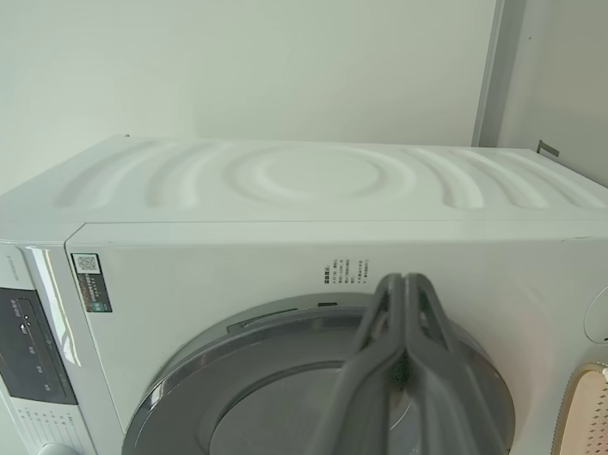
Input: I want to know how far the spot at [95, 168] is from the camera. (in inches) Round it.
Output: 26 in
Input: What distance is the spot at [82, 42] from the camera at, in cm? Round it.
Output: 94 cm
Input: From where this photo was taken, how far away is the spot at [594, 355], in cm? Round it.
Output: 45 cm
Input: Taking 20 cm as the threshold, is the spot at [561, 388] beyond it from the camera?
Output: yes
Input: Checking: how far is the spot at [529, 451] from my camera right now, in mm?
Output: 517 mm
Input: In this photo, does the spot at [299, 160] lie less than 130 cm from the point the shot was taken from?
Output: yes
